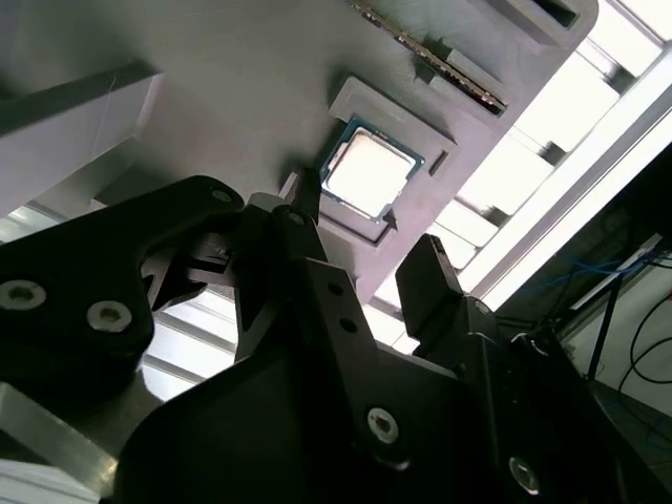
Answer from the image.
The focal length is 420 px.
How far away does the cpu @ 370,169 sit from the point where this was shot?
18.2 cm.
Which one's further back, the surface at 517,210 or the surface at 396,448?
The surface at 517,210.
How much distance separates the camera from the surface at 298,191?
13.2 cm.
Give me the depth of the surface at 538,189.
20.8 cm.
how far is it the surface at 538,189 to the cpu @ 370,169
9.1 cm.
